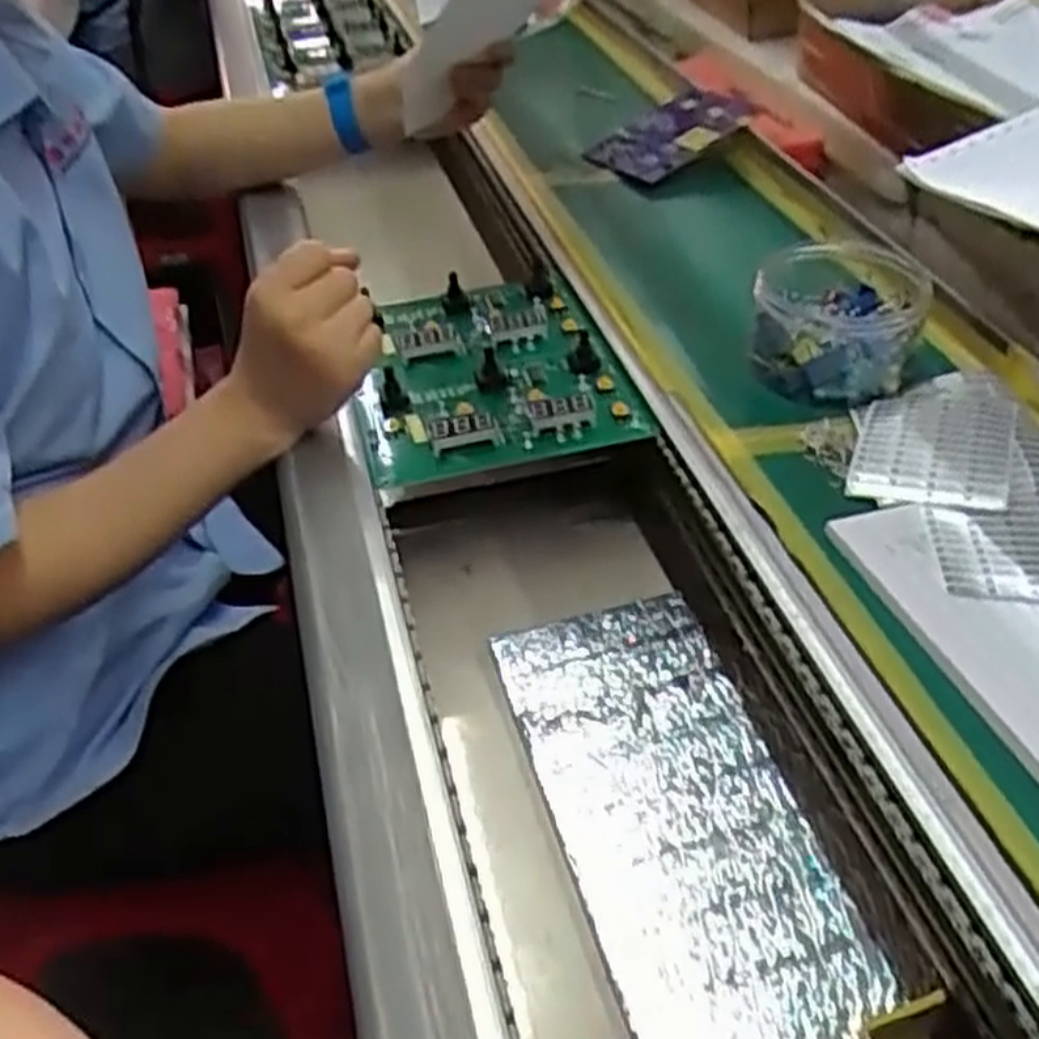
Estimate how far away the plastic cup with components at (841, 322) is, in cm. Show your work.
Edge pixels: (752, 297), (932, 297)
Physical span ≈ 10.7 cm
Span in pixels = 932 - 752 = 180 px
Focal length ≈ 1030 px
Distance = focal length · physical span / span in pixels = 1030 · 10.7 / 180 = 61.2 cm
